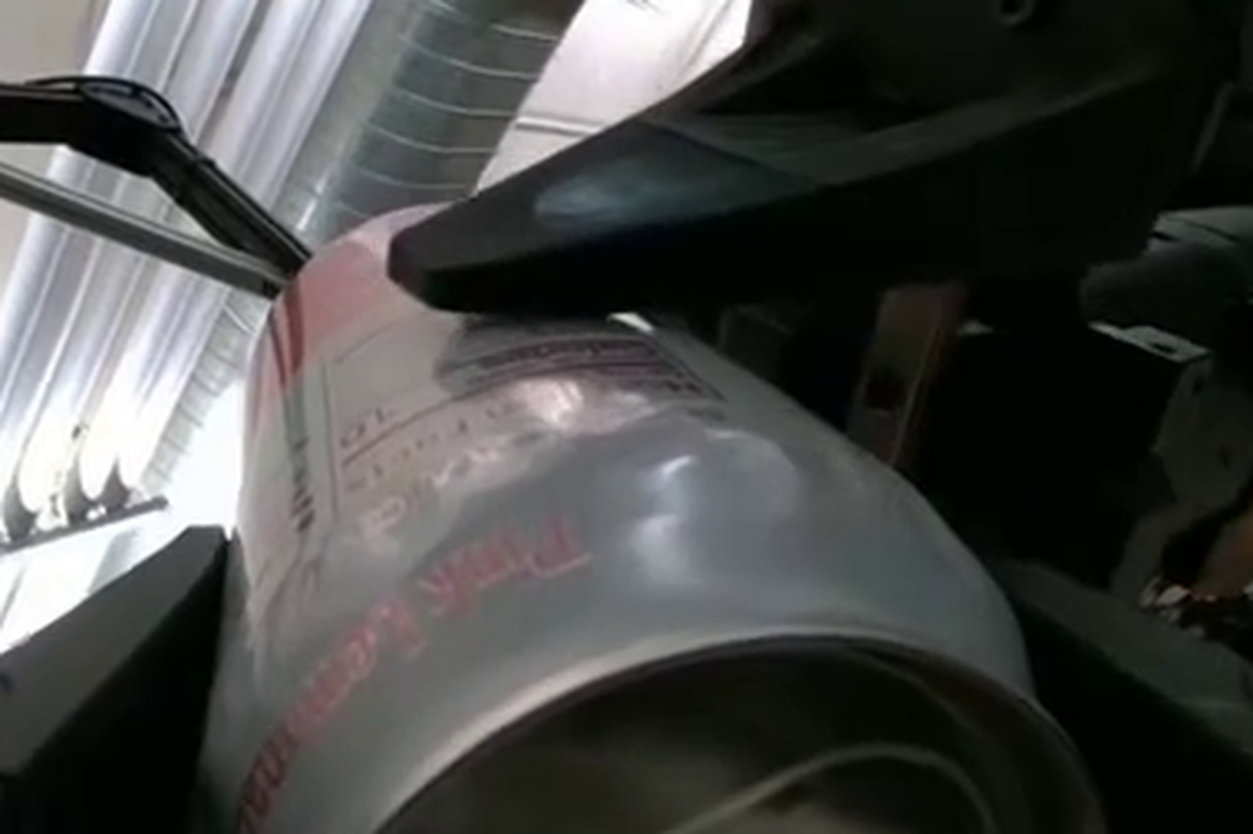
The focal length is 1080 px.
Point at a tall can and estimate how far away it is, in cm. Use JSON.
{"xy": [631, 740], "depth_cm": 7.0}
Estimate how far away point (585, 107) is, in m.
1.22
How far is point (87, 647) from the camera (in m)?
0.07
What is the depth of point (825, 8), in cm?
13.4
